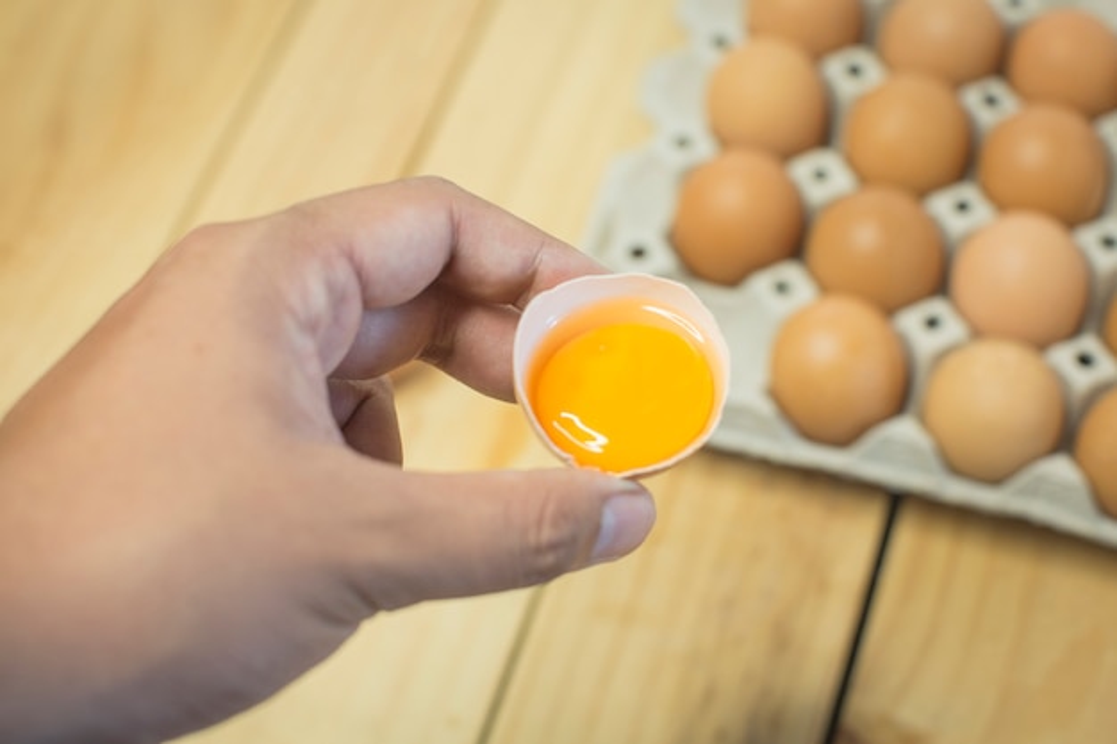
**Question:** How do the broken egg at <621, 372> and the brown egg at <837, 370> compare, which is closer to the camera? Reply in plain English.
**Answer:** The broken egg, by the look of it.

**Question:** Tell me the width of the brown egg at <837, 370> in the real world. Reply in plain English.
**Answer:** Roughly 4.1 centimeters.

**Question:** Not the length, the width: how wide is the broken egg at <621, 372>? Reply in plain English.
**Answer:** The broken egg at <621, 372>: about 4.5 centimeters.

